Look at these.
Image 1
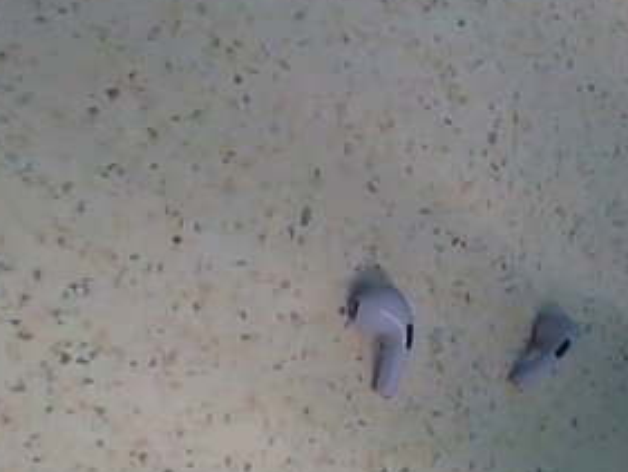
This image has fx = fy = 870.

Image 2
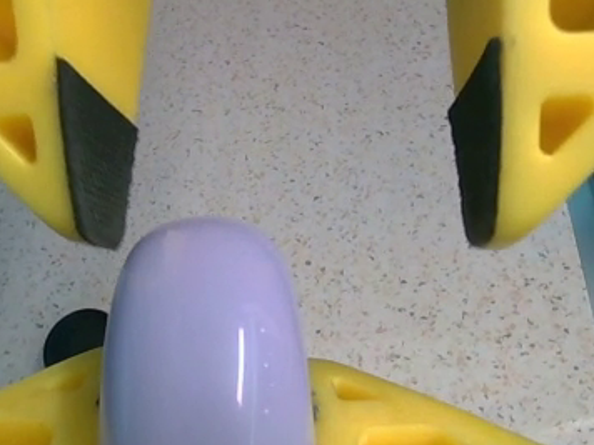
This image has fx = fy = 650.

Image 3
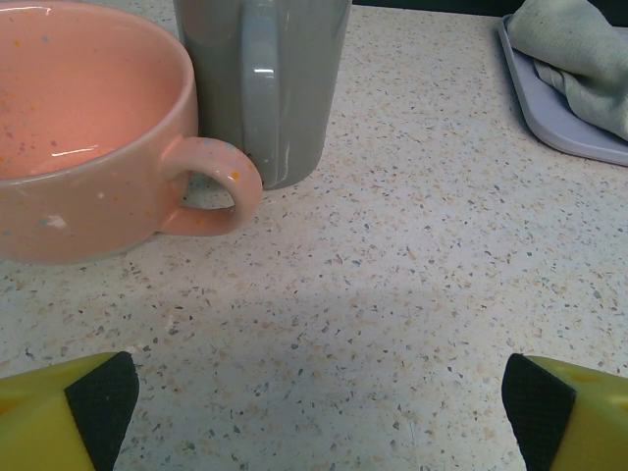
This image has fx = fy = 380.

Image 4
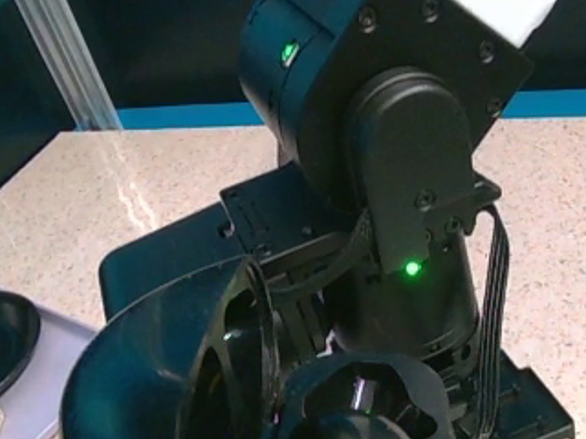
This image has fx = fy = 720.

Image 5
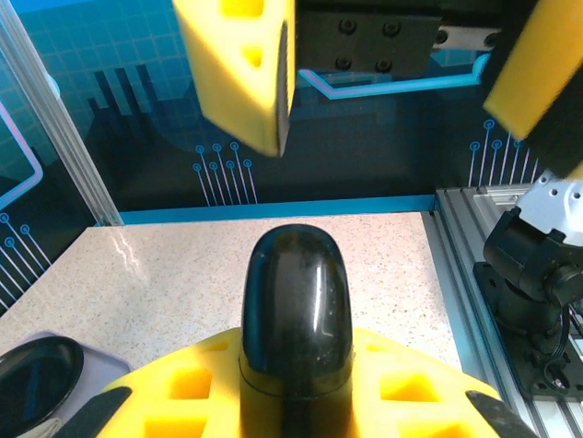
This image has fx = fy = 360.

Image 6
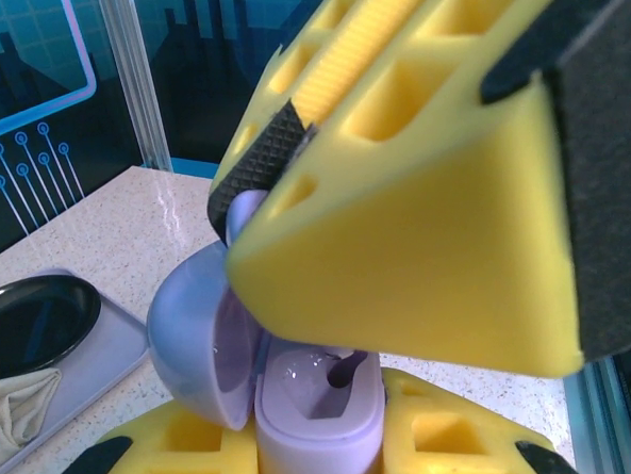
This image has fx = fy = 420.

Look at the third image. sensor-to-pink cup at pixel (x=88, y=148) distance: 20 cm.
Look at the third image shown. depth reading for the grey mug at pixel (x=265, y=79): 13 cm.
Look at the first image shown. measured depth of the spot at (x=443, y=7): 28 cm.
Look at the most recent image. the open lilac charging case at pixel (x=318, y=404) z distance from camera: 6 cm.
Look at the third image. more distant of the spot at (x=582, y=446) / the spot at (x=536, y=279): The spot at (x=536, y=279).
